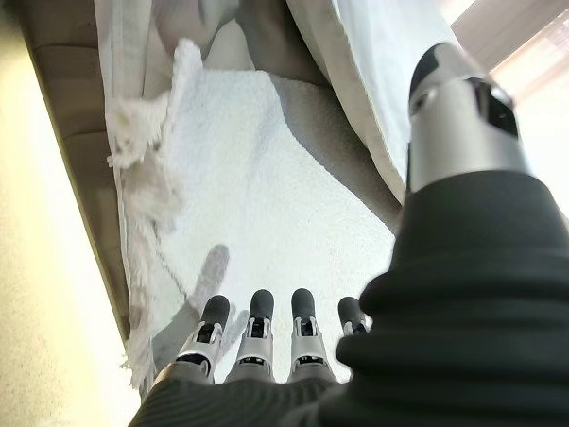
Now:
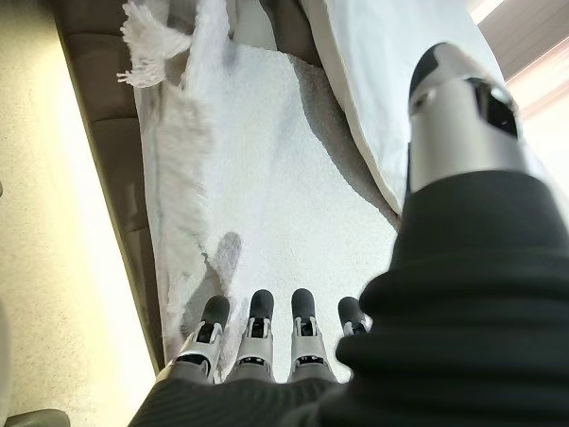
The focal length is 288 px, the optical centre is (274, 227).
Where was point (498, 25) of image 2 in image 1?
[471, 23]
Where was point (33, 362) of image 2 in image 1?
[13, 390]
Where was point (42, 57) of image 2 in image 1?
[11, 70]
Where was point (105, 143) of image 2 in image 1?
[79, 158]
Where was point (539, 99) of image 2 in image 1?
[513, 94]
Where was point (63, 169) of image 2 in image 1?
[38, 186]
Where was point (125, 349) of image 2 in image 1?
[110, 369]
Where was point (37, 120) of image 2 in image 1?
[8, 136]
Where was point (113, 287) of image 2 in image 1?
[96, 306]
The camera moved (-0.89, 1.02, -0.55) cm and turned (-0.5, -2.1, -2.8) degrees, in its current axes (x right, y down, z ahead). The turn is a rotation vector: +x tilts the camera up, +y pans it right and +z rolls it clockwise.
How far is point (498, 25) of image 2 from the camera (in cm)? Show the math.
Match in image 1: (471, 23)
Lens distortion: small
Corrected for the turn = (471, 23) rotated by (0.5, 2.1, 2.8) degrees = (498, 24)
Parallax in y = 24 − 25 = -1 px, too small to triangulate
Estimated depth ≈ 213.2 cm
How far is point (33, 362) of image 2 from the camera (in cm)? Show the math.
Match in image 1: (13, 390)
Lens distortion: small
Corrected for the turn = (13, 390) rotated by (0.5, 2.1, 2.8) degrees = (26, 369)
Parallax in x = 26 − 33 = -7 px, too small to triangulate
Estimated depth ≈ 44.4 cm
